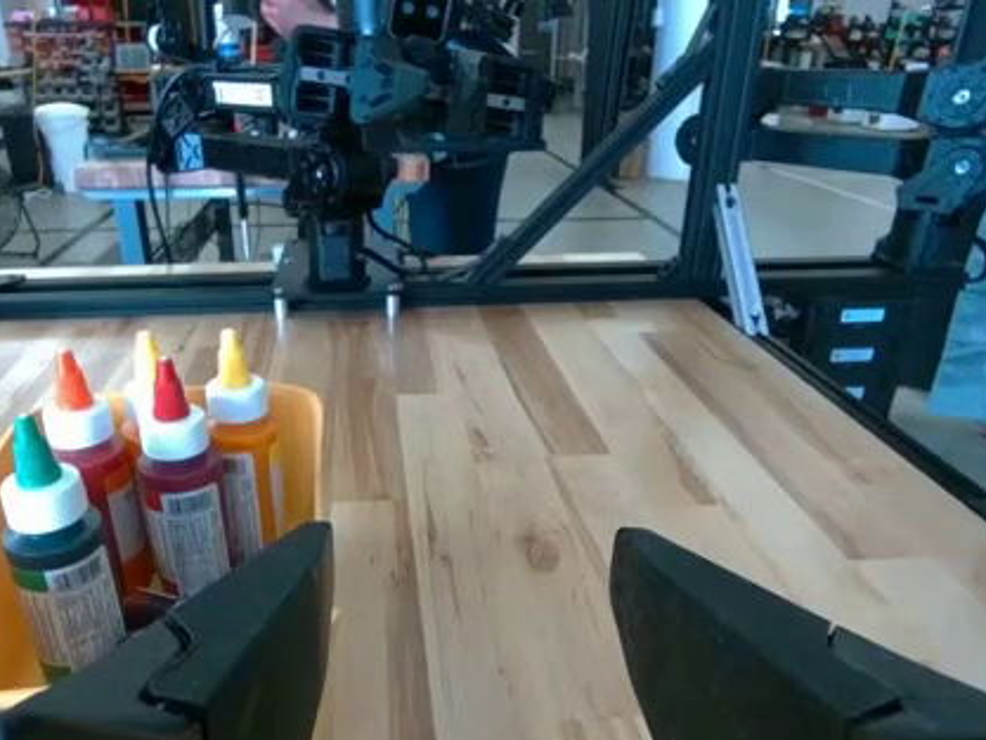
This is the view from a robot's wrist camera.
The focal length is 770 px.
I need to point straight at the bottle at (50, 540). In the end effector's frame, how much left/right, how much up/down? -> Left: 14.0cm; down: 7.3cm
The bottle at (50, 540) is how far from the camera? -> 27.0cm
